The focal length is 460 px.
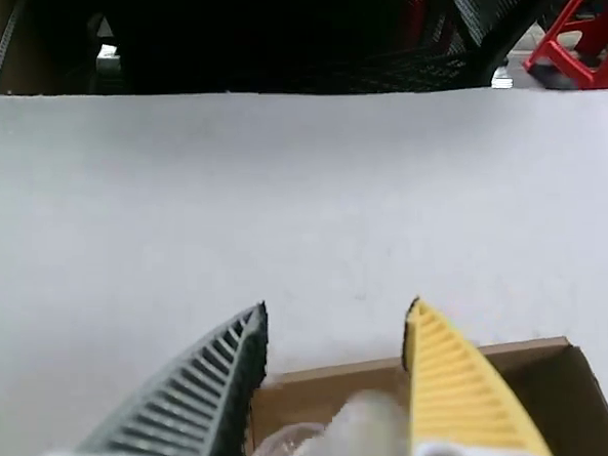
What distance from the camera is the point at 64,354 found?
0.251m

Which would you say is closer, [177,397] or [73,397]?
[177,397]

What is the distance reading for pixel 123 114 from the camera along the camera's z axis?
1.175 feet

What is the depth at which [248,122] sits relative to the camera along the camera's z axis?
365 mm

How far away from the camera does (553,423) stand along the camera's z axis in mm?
242

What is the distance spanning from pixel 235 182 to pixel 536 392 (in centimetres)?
22.6

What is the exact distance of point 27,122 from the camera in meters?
0.344

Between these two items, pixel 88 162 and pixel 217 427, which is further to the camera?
pixel 88 162

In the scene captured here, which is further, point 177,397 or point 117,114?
point 117,114

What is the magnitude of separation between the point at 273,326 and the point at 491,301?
139 millimetres

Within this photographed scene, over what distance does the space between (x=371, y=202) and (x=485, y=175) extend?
0.096 m

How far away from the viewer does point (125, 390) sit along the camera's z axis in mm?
244

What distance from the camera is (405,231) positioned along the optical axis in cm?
31.9

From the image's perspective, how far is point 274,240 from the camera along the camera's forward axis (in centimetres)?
30.5

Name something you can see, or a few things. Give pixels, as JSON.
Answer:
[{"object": "clear bottle", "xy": [346, 436]}]

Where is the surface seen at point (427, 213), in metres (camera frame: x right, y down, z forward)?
(0.087, -0.010, 0.330)

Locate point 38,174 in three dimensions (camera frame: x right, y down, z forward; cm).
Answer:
(-18.2, -3.7, 31.7)

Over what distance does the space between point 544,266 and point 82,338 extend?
292 mm
